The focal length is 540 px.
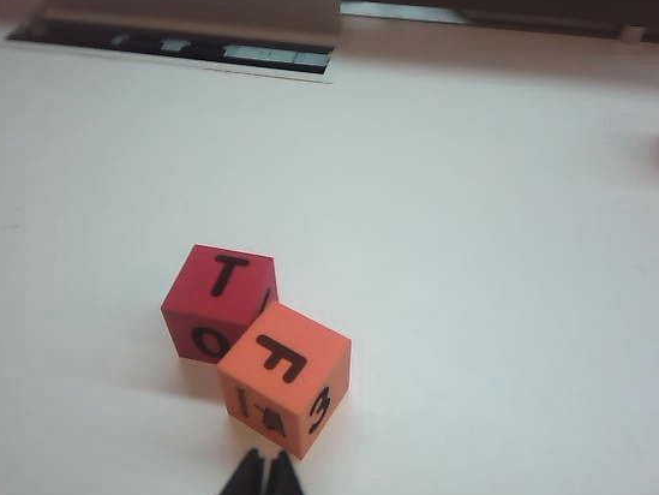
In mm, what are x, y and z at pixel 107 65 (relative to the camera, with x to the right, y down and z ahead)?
(-235, -192, 581)

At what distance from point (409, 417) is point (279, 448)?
2.97 inches

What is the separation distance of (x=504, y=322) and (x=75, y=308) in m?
0.28

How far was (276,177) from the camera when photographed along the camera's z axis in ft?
1.49

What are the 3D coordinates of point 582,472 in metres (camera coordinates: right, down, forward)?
(0.133, 0.119, 0.288)

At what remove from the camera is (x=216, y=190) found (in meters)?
0.44

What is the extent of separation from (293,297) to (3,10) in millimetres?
590

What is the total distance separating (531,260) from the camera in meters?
0.39

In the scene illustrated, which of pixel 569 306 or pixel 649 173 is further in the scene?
pixel 649 173

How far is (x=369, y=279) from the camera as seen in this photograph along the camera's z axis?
378 millimetres

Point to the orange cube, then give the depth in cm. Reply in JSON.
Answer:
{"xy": [285, 380], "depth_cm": 26.8}

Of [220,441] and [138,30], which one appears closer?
[220,441]

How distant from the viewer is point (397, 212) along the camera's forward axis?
1.395ft

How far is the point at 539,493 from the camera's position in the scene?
0.28 m

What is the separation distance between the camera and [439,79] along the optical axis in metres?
0.56

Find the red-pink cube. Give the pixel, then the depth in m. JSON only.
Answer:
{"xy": [215, 302], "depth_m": 0.301}

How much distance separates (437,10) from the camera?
67.0 centimetres

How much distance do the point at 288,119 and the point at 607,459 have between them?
1.216 feet

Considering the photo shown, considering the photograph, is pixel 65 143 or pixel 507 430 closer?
pixel 507 430
